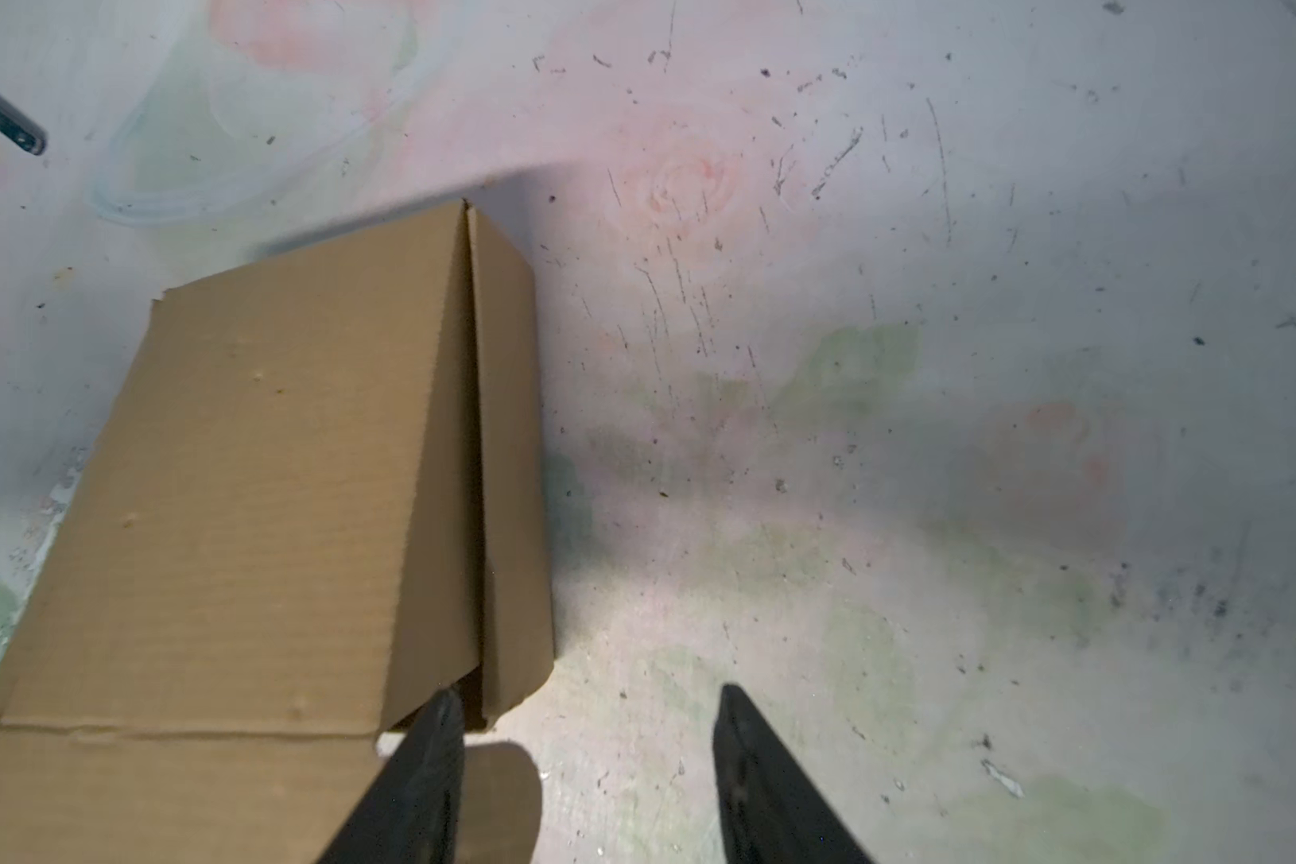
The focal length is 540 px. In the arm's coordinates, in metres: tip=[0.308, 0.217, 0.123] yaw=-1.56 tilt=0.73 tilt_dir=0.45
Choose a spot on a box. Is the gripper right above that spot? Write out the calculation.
Box: pixel (299, 567)
Going straight down, the gripper lands at: (681, 611)
Error right in the image ≈ -0.083 m
Error up in the image ≈ 0.020 m
Image right, in the arm's axes = (cos(yaw), sin(yaw)) = (cos(-1.56), sin(-1.56)) = (0.011, -1.000)
Image up, in the arm's axes = (-sin(yaw), cos(yaw)) = (1.000, 0.011)
Move = error right × image right + error up × image up = -0.083 × (0.011, -1.000) + 0.020 × (1.000, 0.011) = (0.019, 0.083) m
New position = tip + move = (0.308, 0.217) + (0.019, 0.083) = (0.327, 0.300) m
Length of the move = √(0.019² + 0.083²) = 0.085 m
Lined up (within 0.02 m)? 0.085 ≥ 0.02, so no
